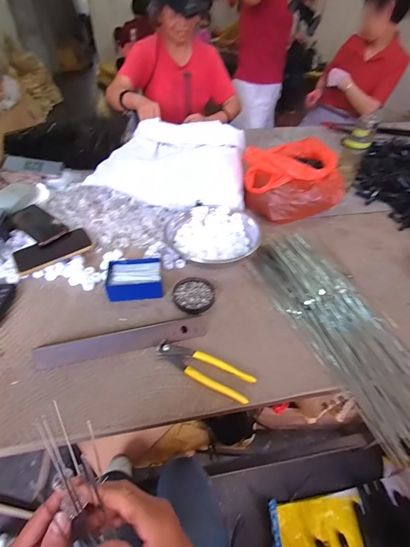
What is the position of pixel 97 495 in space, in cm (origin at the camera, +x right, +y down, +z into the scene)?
(-9.9, 20.5, 25.8)

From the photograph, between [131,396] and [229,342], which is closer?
[131,396]

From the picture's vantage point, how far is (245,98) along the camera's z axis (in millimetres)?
1535

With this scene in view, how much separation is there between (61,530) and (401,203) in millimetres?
1043

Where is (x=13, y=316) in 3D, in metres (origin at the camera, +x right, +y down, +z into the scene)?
(-0.362, 0.081, 0.529)

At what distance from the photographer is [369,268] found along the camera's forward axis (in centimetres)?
66.7

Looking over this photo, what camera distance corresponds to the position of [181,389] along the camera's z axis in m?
0.437

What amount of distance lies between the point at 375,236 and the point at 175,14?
114.6 centimetres

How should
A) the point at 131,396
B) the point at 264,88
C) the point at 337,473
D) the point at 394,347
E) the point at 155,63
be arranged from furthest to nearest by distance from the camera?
1. the point at 264,88
2. the point at 155,63
3. the point at 337,473
4. the point at 394,347
5. the point at 131,396

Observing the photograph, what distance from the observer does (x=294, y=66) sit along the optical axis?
189.6 centimetres

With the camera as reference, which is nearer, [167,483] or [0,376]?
[0,376]

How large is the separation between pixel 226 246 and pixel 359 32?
165.2 cm

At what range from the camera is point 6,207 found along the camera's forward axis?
0.719 m

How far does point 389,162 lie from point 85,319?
3.787 ft

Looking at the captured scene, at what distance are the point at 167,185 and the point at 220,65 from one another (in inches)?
37.57

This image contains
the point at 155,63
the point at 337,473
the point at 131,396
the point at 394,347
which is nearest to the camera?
the point at 131,396

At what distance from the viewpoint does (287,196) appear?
74.4 centimetres

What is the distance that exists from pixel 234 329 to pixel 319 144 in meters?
0.654

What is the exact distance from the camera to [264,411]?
0.960 metres

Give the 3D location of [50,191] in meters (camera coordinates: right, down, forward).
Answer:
(-0.452, -0.240, 0.819)

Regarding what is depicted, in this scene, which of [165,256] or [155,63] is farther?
[155,63]

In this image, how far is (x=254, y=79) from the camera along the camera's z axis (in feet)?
5.160

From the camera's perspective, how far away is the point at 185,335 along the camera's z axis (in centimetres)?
50.5
